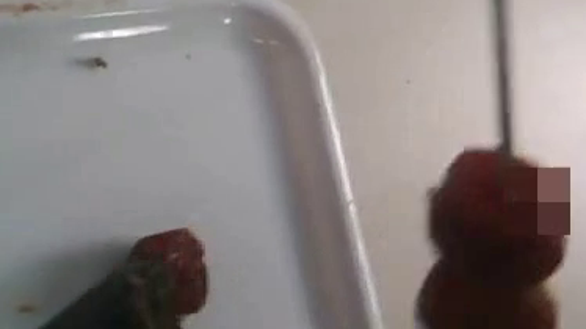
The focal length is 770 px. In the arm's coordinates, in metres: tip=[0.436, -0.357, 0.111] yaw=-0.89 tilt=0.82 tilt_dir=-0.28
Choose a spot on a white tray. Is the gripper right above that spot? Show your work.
White tray: at (38, 157)
Where the gripper would land: (94, 244)
Gap right in the picture ≈ -0.015 m
Gap up in the picture ≈ 0.023 m
Picture right, in the arm's axes = (cos(yaw), sin(yaw)) = (cos(-0.89), sin(-0.89)) = (0.629, -0.777)
Picture up, in the arm's axes = (-sin(yaw), cos(yaw)) = (0.777, 0.629)
Move = gap right · picture right + gap up · picture up = -0.015 · (0.629, -0.777) + 0.023 · (0.777, 0.629) = (0.008, 0.026) m
Target = tip + move = (0.436, -0.357) + (0.008, 0.026) = (0.444, -0.331) m
Length of the move = √(0.008² + 0.026²) = 0.027 m
Lined up (within 0.02 m)? 0.027 ≥ 0.02, so no
